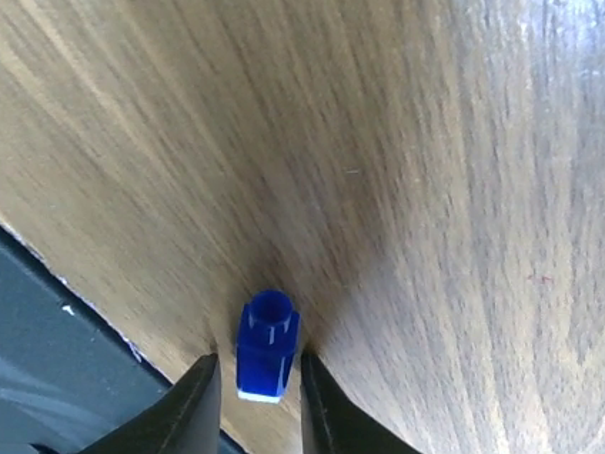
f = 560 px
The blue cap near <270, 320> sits 31 mm from the gripper's fingertips.
